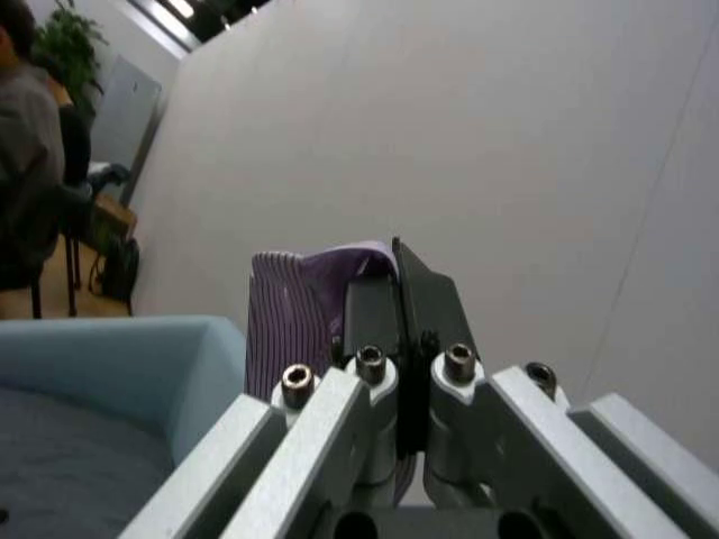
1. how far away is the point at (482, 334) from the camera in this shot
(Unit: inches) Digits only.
26.9
